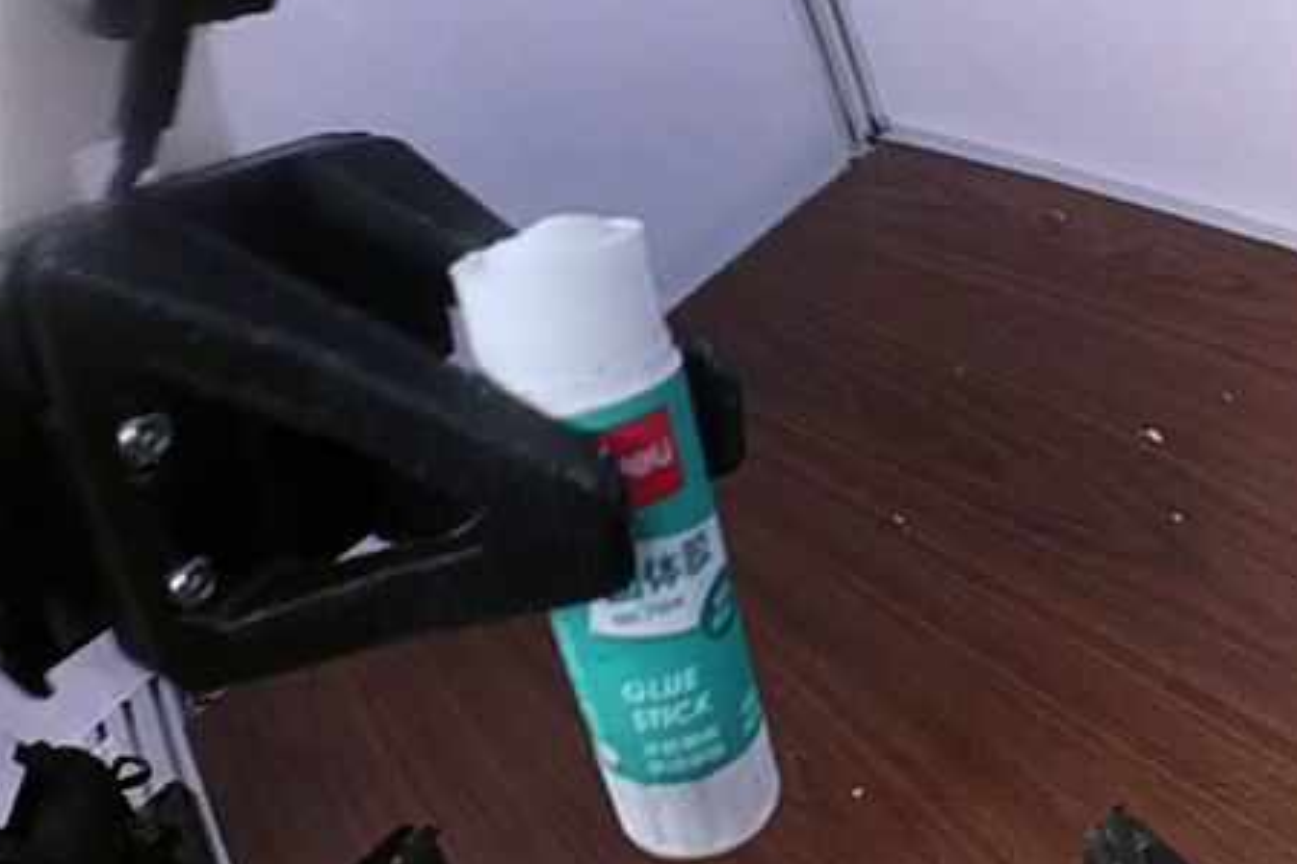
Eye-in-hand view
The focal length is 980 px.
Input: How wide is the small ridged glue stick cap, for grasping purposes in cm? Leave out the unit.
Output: 2.1
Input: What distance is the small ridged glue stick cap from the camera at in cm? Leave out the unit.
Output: 9.9
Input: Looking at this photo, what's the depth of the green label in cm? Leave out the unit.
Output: 11.0
